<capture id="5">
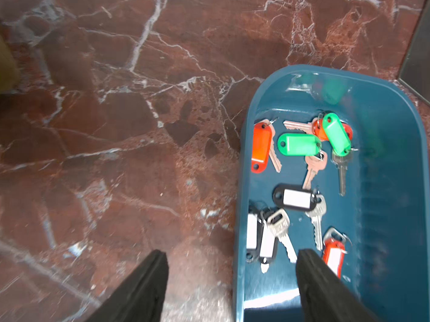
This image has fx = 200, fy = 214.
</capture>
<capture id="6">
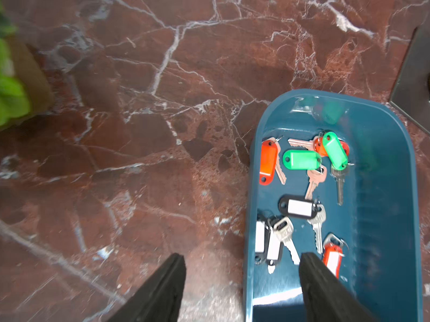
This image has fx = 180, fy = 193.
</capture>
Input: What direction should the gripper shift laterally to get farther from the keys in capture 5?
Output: left
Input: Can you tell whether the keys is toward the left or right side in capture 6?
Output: right
